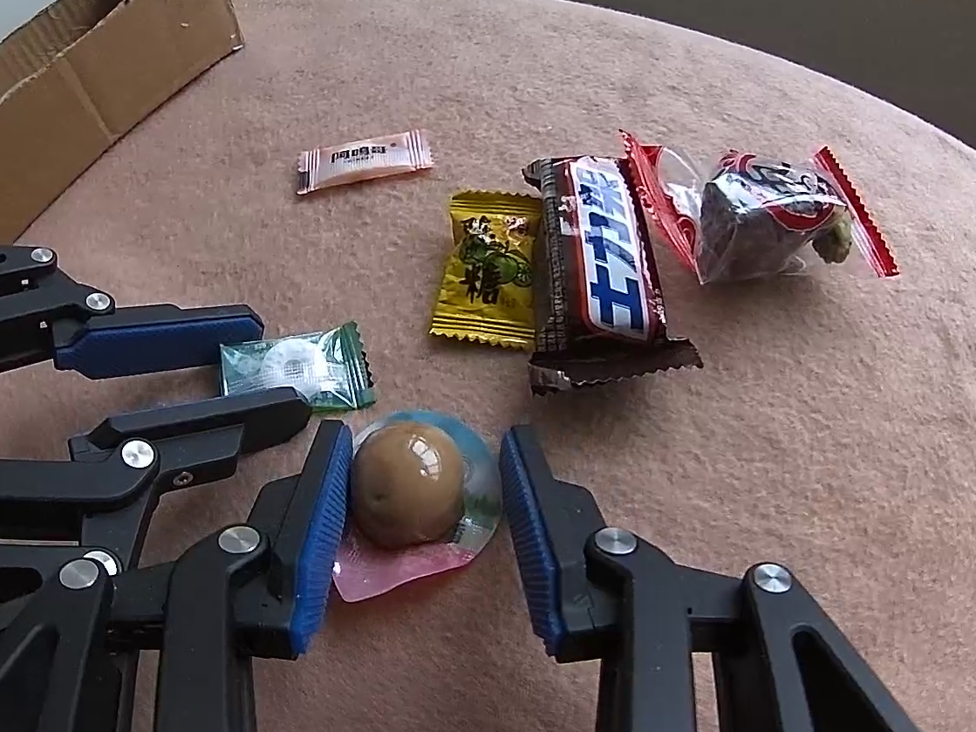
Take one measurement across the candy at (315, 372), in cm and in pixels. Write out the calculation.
Real size ~ 4.1 cm
Endpoints: (222, 389), (367, 364)
Size in pixels = sqrt((367 - 222)**2 + (389 - 364)**2) = 147 px
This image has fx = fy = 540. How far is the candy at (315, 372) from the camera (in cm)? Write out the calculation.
Depth = focal length * real size / size in pixels = 540 * 4.1 / 147 = 15.1 cm
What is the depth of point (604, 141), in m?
0.181
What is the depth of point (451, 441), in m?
0.117
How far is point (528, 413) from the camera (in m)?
0.130
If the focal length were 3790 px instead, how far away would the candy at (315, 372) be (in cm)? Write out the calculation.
Depth = focal length * real size / size in pixels = 3790 * 4.1 / 147 = 105.7 cm
